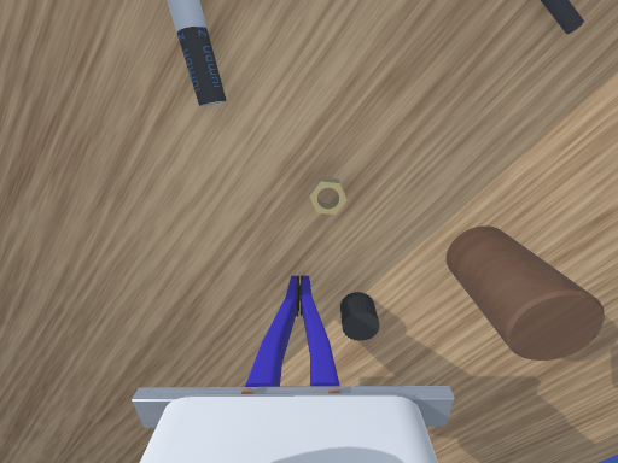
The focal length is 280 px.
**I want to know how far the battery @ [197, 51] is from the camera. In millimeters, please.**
134 mm

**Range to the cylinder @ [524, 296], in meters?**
0.124 m

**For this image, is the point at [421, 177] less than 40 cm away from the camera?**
Yes

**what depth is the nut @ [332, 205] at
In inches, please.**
6.8 in

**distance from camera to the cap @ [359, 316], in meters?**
0.186 m

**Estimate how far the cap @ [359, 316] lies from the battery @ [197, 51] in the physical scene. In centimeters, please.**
17.3 cm

